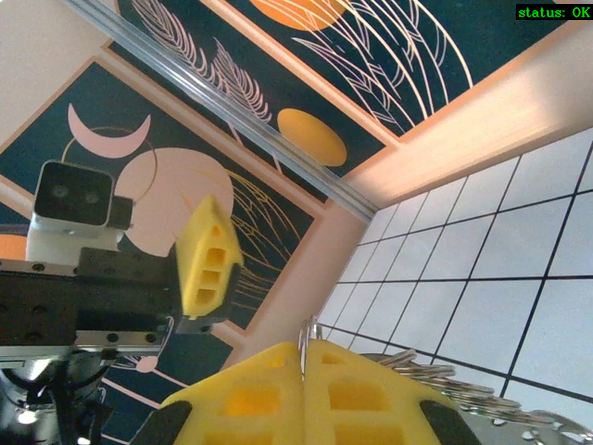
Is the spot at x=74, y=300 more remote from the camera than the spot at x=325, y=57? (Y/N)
N
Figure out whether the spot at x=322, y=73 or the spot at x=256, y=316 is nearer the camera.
the spot at x=322, y=73
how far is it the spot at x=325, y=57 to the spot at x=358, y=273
408 mm
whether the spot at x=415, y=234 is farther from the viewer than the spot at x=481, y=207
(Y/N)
Y
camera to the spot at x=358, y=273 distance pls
748 mm
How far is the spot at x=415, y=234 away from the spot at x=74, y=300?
544 mm
